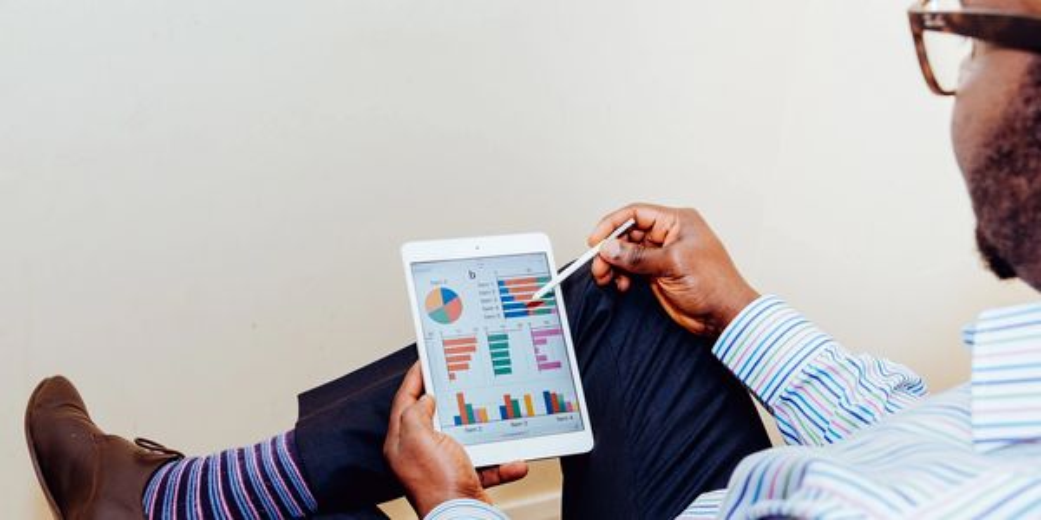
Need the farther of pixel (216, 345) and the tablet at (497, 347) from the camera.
pixel (216, 345)

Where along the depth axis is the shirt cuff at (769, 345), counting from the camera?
1.47m

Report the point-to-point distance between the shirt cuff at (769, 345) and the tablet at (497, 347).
0.24m

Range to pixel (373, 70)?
1.75m

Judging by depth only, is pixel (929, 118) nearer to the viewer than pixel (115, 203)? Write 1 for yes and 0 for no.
0

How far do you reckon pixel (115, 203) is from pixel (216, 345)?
0.19m

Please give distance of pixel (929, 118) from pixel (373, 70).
0.66m

